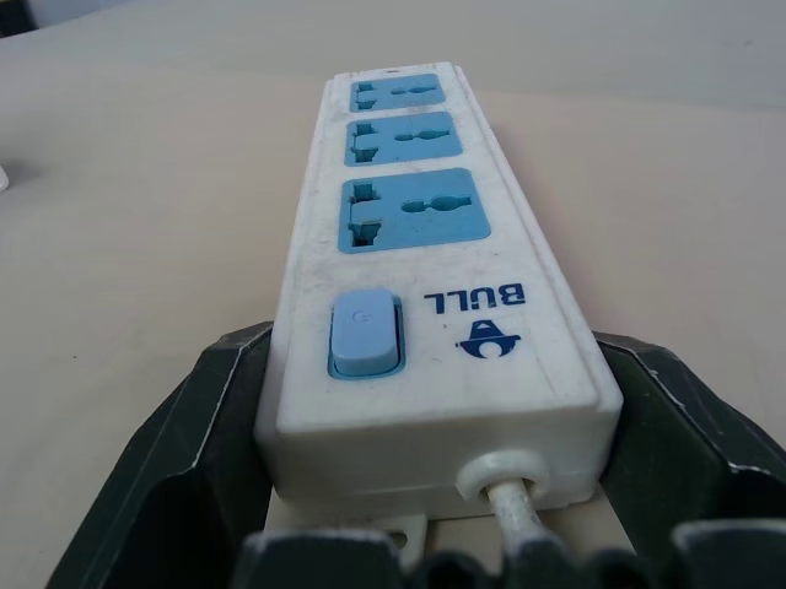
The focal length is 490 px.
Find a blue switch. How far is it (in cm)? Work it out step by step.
Pixel: (364, 338)
Edge pixels: (332, 335), (397, 331)
Size in the image = sqrt((397 - 332)**2 + (335 - 331)**2) = 65 px
Physical size ~ 1.0 cm
Depth = focal length * physical size / size in the image = 490 * 1.0 / 65 = 7.5 cm
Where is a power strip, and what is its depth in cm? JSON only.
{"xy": [437, 371], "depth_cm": 7.5}
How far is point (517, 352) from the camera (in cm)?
7.6
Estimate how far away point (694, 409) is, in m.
0.062
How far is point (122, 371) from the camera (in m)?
0.119
